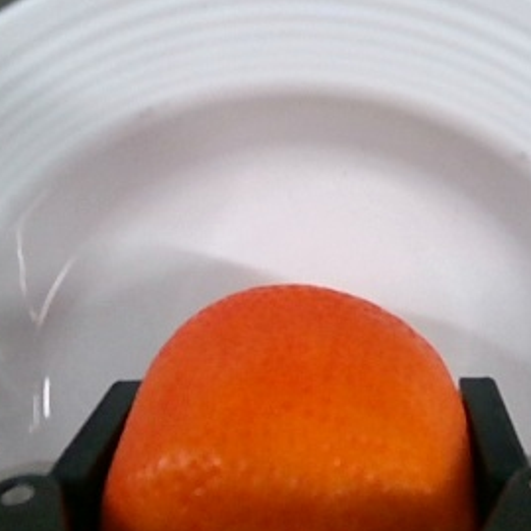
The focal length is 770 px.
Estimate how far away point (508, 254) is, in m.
0.18
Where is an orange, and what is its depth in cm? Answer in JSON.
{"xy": [290, 478], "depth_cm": 10.9}
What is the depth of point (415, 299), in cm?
18.3
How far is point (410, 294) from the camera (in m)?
0.18
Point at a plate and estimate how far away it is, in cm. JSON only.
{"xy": [376, 118], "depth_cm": 16.4}
